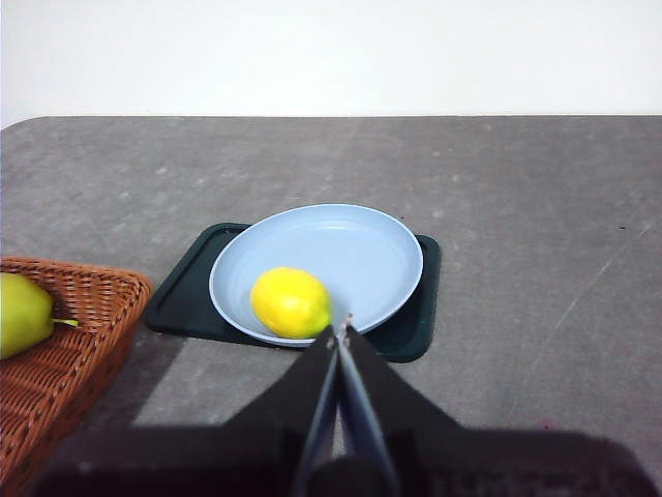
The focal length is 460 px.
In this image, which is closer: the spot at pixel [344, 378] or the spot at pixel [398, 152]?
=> Pretty sure it's the spot at pixel [344, 378].
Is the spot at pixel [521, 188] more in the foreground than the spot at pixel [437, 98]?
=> Yes
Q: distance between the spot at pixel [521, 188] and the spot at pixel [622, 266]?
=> Best guess: 158 millimeters.
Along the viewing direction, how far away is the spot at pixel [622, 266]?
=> The camera is 440 millimeters from the spot at pixel [622, 266].
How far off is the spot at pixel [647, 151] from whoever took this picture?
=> The spot at pixel [647, 151] sits about 605 millimeters away.
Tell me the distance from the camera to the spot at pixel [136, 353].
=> Depth: 413 millimeters.
